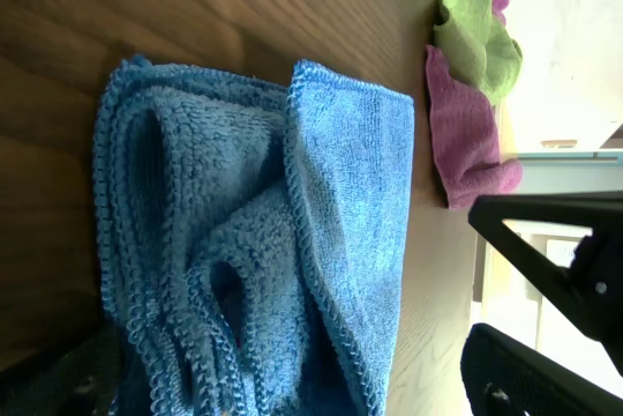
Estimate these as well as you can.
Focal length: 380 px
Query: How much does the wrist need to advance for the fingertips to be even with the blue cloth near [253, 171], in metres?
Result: 0.032
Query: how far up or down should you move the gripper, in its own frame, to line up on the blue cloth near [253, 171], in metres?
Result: up 0.034
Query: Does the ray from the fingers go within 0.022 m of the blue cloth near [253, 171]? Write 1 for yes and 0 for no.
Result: 0
